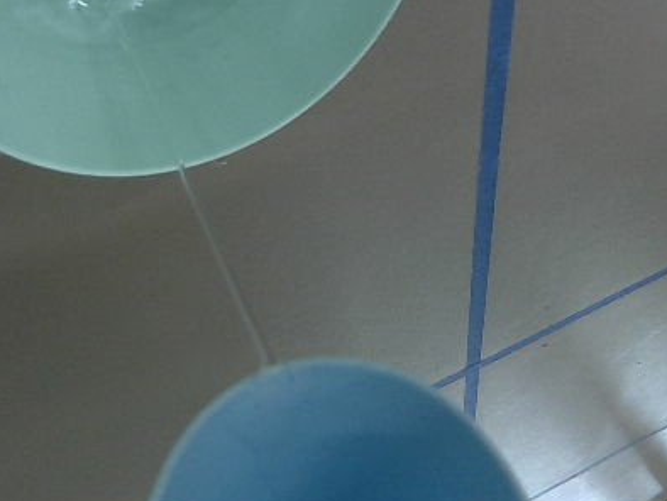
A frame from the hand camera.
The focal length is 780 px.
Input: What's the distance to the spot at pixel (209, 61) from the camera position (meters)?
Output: 0.21 m.
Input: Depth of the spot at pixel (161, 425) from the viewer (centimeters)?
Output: 39 cm.
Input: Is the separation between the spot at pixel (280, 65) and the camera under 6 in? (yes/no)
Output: No.
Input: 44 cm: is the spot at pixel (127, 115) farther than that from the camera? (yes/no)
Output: No.
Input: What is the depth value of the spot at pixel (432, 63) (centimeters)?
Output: 28 cm.
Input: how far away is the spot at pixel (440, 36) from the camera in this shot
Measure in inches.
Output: 11 in.
